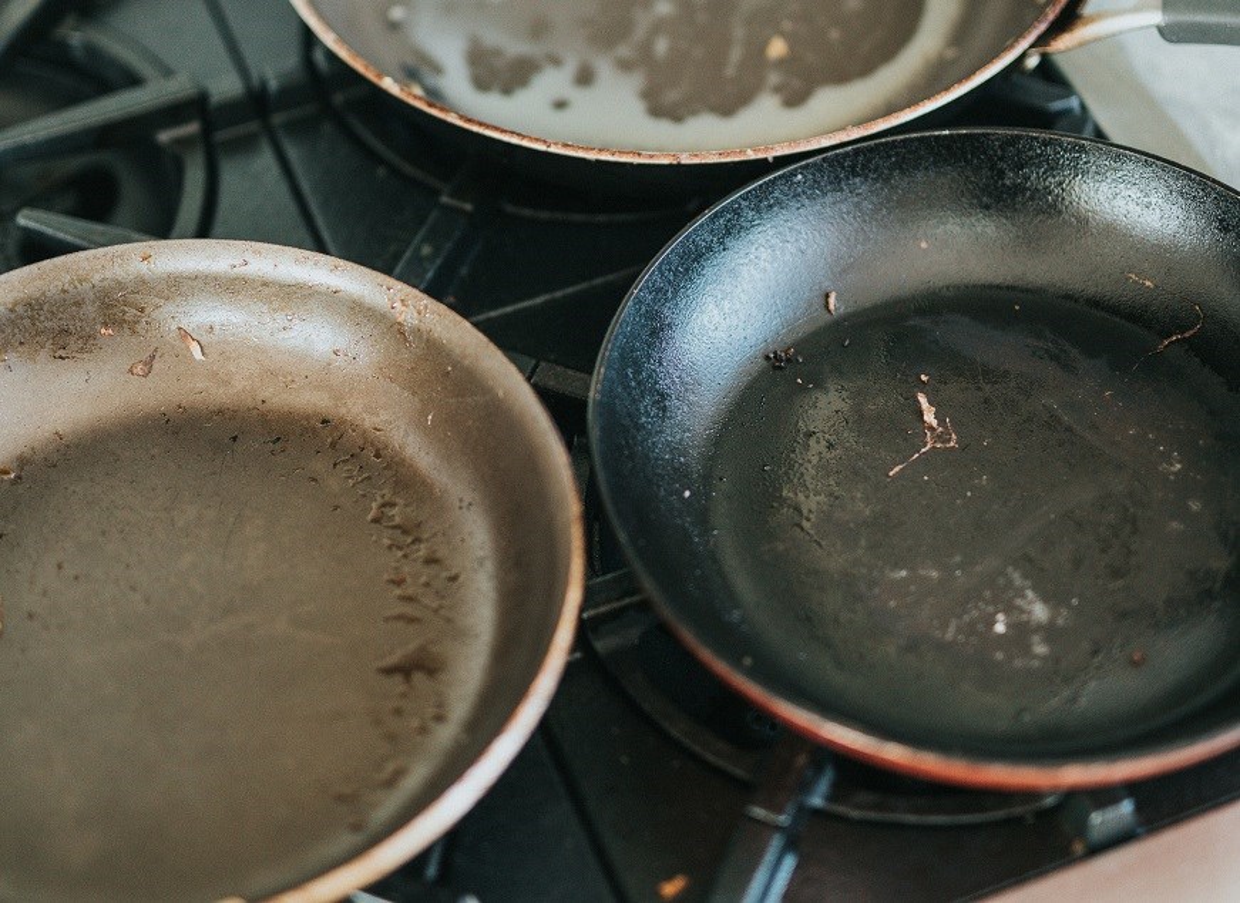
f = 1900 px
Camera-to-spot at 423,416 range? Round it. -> 26 inches
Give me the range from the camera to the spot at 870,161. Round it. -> 27 inches
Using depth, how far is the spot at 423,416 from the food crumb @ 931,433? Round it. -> 7 inches
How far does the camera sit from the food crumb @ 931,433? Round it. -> 26 inches
